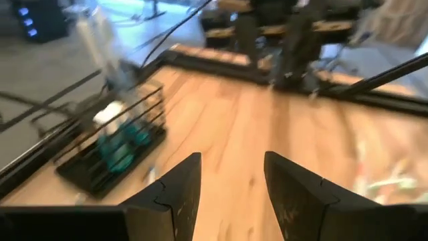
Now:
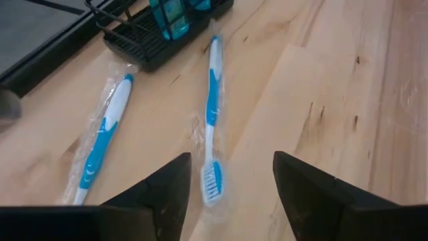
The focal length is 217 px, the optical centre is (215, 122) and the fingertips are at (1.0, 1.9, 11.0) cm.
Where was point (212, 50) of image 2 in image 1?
[151, 176]
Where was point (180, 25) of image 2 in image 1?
[126, 159]
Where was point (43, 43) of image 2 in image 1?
out of view
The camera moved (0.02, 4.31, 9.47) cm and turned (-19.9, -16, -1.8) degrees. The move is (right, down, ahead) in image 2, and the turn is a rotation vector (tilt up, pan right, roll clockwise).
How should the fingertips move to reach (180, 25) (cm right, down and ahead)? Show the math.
Match in image 1: (126, 159)
Lens distortion: small
Without the rotation = (126, 159) rotated by (19.9, 16, 1.8) degrees = (191, 81)
Parallax in y = 81 - 25 = 56 px
Pixels from centre = 81 - 122 = -41 px
Depth = (focal length * move down - pixels from centre * move ahead) / parallax = (217 * 4.31 - (-41) * 9.47) / 56 = (935.27 - (-388.27)) / 56 = 1323.54 / 56 = 23.6 cm
Right of the camera: about -3.9 cm
Down from the camera: about -10.7 cm
Offset = (right, down, depth) - fingertips = (-3.9, -10.7, 23.6) - (1.0, 1.9, 11.0) = (-4.9, -12.6, 12.6) cm
If I closed now, would that point be between the fingertips? no
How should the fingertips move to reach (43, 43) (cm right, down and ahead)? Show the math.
Match in image 1: out of view, so can't triangulate
Depth by eye: about 24.3 cm
Right of the camera: about -19.5 cm
Down from the camera: about -8.9 cm
Offset = (right, down, depth) - fingertips = (-19.5, -8.9, 24.3) - (1.0, 1.9, 11.0) = (-20.5, -10.8, 13.3) cm
If I closed now, would that point be between the fingertips? no
